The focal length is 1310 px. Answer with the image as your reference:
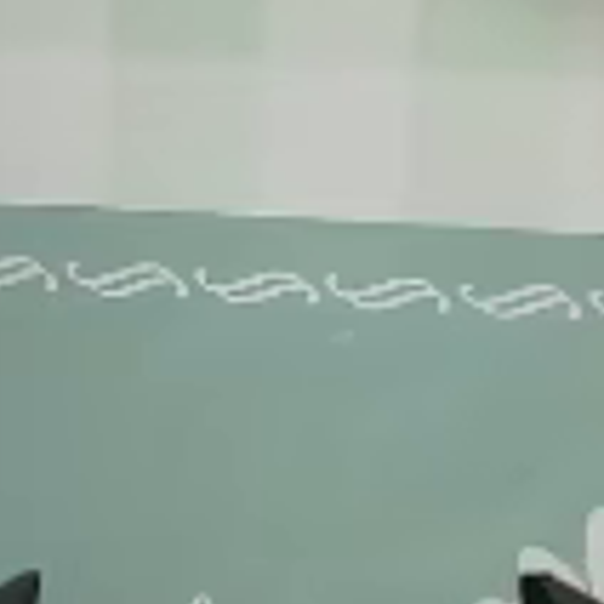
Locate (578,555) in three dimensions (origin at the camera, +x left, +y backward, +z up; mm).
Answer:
(-78, -370, -72)

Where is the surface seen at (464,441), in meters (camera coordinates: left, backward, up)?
(-0.046, -0.366, -0.039)

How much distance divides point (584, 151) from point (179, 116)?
10.9 cm

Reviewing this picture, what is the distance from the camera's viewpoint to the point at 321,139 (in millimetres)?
353

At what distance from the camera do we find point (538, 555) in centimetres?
37.0

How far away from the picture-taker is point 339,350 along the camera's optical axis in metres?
0.36

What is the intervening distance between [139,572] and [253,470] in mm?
45

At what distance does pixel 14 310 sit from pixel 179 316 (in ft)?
0.15

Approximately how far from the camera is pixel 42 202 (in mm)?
356

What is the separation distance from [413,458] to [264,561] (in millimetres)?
52

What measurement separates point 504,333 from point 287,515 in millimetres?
80

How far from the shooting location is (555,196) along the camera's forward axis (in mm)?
356

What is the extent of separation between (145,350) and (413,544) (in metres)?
0.09

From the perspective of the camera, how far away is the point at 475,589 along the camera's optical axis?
14.65 inches

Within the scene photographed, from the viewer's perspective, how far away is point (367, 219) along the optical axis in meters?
0.36

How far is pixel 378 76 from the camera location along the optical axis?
1.150ft

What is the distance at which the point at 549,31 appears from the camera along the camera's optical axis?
1.145ft

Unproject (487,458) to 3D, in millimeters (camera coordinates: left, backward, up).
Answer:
(-52, -367, -44)
